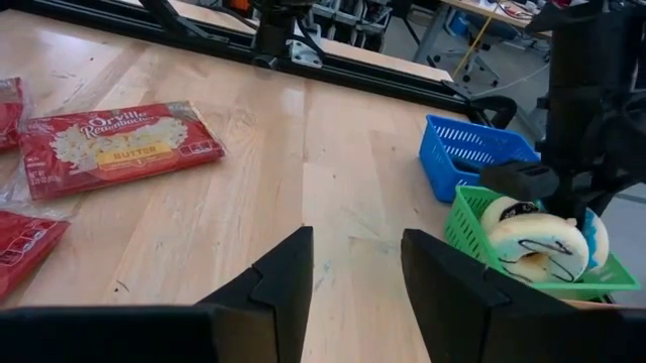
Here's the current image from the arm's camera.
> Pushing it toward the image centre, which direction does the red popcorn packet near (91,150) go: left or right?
right
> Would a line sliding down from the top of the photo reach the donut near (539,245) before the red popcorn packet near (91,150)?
no
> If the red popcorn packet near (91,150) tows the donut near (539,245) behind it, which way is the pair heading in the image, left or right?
left
